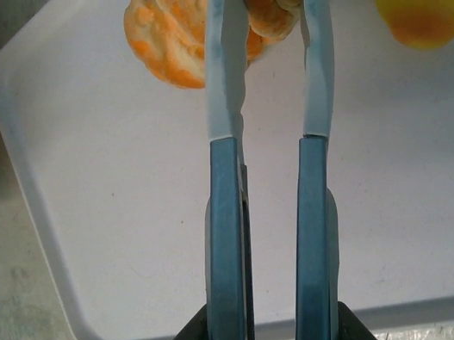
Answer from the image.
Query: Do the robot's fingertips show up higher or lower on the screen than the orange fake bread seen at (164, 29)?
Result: Lower
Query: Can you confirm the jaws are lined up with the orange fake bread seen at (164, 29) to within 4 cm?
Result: No
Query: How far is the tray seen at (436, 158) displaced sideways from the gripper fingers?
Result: Right: 7.8 cm
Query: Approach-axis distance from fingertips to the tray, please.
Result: About 8.6 cm
